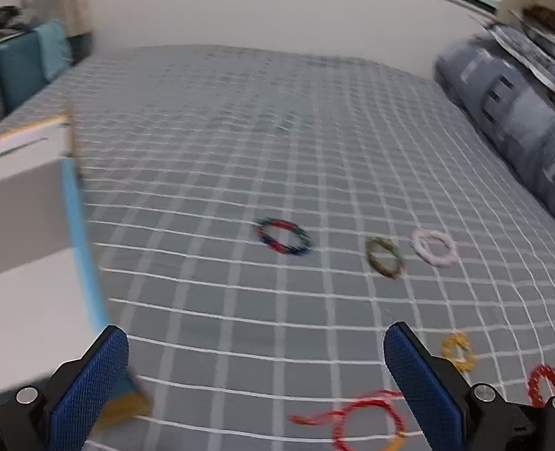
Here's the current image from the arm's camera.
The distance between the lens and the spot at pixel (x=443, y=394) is 6.5 cm.
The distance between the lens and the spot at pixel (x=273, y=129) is 66.1 cm.
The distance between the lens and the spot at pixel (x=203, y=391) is 23.2 cm.
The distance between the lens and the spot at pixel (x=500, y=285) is 36.1 cm.
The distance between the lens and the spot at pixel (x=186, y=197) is 43.0 cm.
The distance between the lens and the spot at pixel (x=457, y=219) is 47.4 cm.
